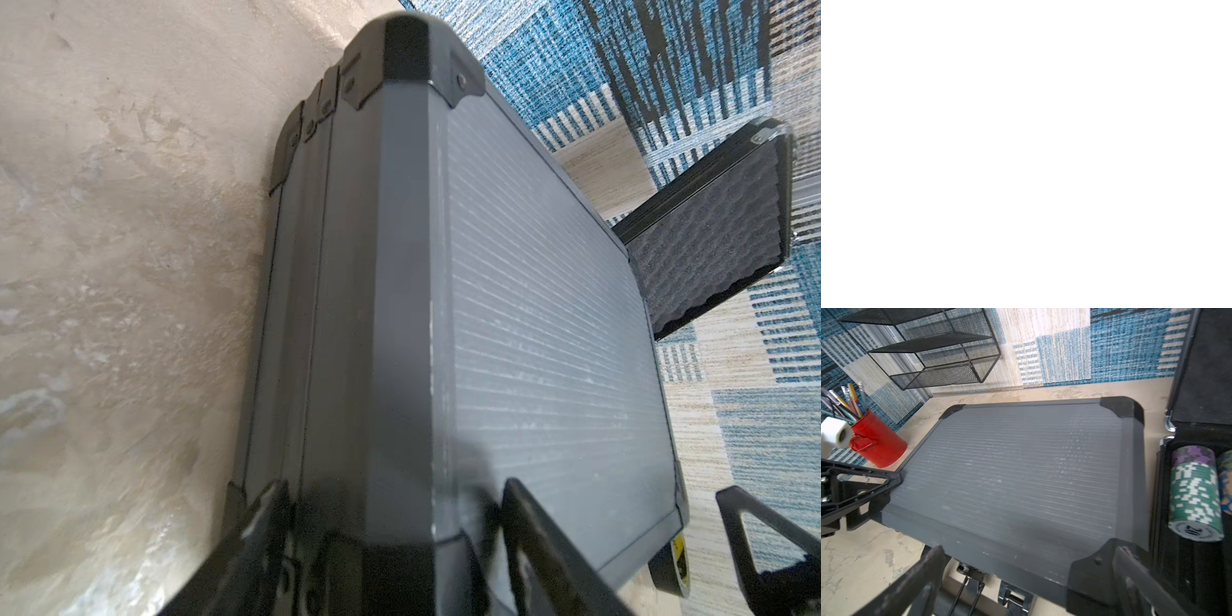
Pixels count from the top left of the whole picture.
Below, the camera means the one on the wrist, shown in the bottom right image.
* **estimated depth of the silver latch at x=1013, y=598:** 17.8 centimeters
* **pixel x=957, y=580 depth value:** 24.0 centimeters
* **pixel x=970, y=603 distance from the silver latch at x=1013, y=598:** 6.4 centimeters
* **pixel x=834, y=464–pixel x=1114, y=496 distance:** 29.4 centimeters
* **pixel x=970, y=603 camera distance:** 20.5 centimeters
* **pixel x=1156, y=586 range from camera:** 6.6 centimeters
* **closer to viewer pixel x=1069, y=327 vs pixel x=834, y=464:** Pixel x=834, y=464
